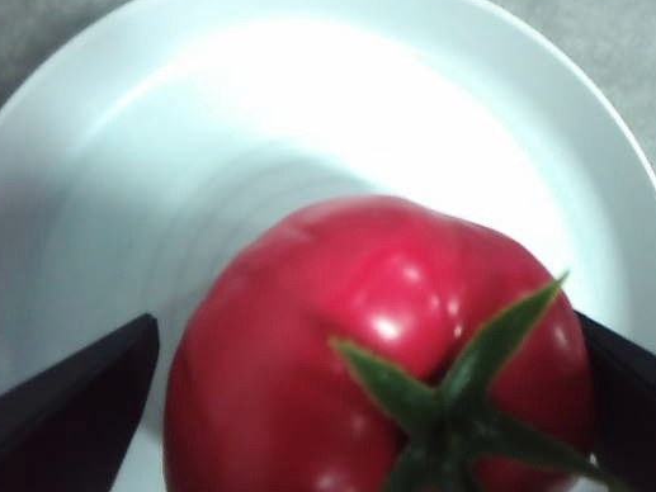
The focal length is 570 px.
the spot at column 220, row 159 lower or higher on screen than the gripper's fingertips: Higher
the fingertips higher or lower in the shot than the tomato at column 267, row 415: Higher
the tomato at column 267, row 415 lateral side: Left
